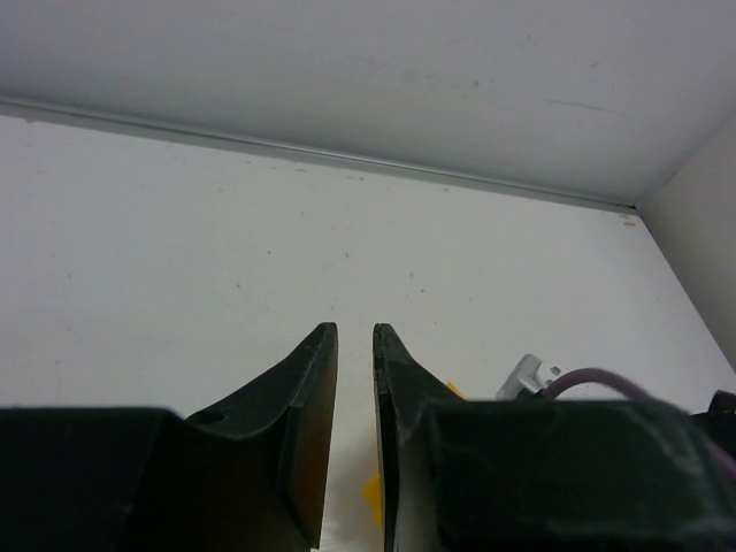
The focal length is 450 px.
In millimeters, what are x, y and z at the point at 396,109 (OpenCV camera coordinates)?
(35, -240, 623)

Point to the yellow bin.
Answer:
(373, 498)

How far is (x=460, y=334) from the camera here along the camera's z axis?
20.71 inches

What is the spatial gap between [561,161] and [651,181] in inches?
8.48

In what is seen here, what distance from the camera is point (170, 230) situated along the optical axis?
1.591 ft

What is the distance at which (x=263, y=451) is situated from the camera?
0.061 metres

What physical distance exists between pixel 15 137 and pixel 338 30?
0.383 m

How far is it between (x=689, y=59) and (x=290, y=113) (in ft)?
1.871

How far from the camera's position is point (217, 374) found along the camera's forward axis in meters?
0.416

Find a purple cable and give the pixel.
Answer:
[598,380]

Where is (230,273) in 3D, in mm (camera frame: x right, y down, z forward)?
(-150, -10, 480)

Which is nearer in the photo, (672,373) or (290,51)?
(290,51)

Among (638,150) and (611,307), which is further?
(638,150)

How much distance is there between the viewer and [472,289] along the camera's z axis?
1.877 feet

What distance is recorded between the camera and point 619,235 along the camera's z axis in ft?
2.419

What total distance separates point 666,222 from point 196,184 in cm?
81.6

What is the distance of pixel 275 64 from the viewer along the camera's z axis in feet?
1.793

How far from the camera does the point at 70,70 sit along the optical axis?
51.4 cm
